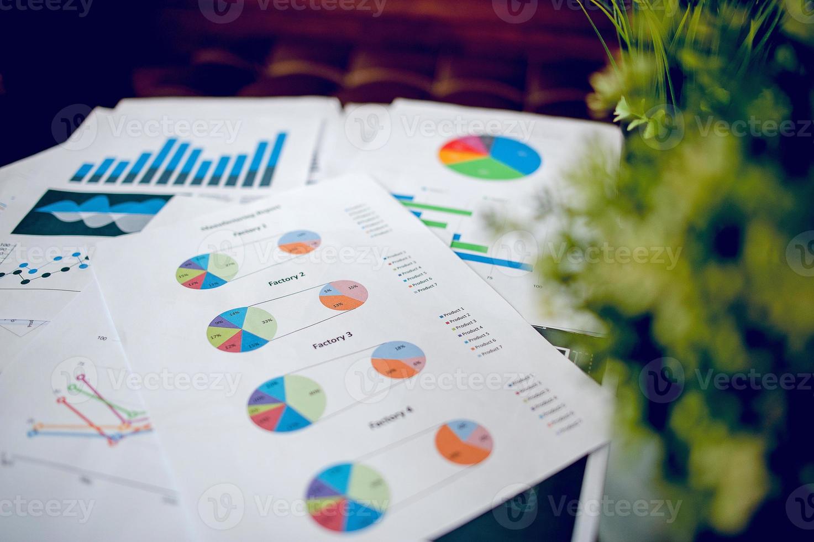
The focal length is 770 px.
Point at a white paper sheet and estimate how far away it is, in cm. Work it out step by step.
Position in the image: (340, 369)
Edges: (104, 292), (600, 442)
Size in the image = √((600 − 104)² + (442 − 292)²) = 518 px
Real size ≈ 31.5 cm
Depth = focal length × real size ÷ size in the image = 770 × 31.5 ÷ 518 = 46.8 cm
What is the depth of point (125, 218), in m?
0.598
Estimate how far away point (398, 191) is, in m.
0.621
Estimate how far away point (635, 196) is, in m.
0.381
